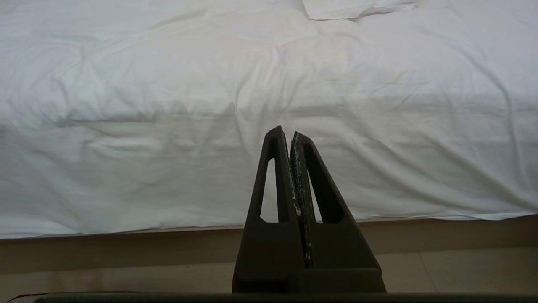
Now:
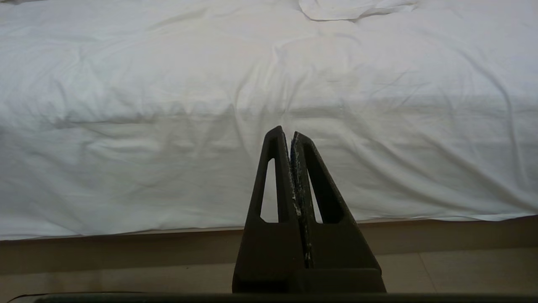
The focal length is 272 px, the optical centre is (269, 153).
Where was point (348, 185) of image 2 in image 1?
[348, 184]
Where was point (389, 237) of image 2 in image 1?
[390, 236]
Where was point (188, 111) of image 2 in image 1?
[189, 110]
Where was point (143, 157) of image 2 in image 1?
[144, 156]
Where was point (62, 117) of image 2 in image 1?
[63, 115]
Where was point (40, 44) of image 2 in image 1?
[42, 44]
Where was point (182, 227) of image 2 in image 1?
[182, 225]
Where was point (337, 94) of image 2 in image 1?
[337, 93]
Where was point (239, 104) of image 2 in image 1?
[239, 103]
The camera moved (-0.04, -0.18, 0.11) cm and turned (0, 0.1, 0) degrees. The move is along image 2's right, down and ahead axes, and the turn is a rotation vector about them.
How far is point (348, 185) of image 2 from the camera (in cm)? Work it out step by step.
Match in image 1: (348, 184)
Lens distortion: small
Without the rotation = (348, 184) rotated by (0, -0.1, 0) degrees = (347, 184)
Shift in x = 347 − 348 = -1 px, too small to triangulate
Depth by eye ≈ 42.5 cm
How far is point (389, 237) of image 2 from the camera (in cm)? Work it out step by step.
Match in image 1: (390, 236)
Lens distortion: small
Without the rotation = (390, 236) rotated by (0, -0.1, 0) degrees = (389, 236)
Shift in y = 236 − 237 = -1 px, too small to triangulate
Depth by eye ≈ 72.0 cm
